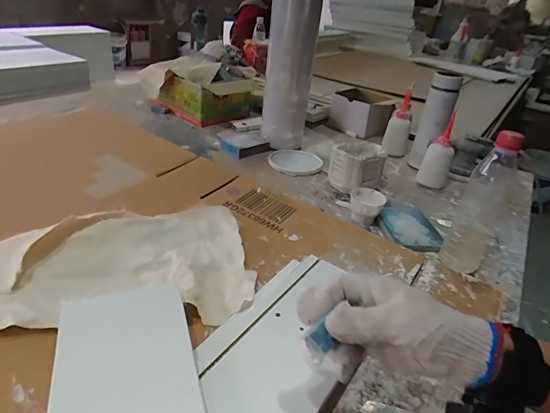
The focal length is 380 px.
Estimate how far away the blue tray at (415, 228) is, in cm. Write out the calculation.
Endpoints: (380, 213), (442, 244)
Real size ≈ 12.8 cm
Size in pixels = √((442 - 380)² + (244 - 213)²) = 69 px
Depth = focal length × real size / size in pixels = 380 × 12.8 / 69 = 70.5 cm
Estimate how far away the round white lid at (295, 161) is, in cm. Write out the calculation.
Endpoints: (268, 162), (323, 162)
Real size ≈ 13.0 cm
Size in pixels = 323 - 268 = 55 px
Depth = focal length × real size / size in pixels = 380 × 13.0 / 55 = 89.8 cm
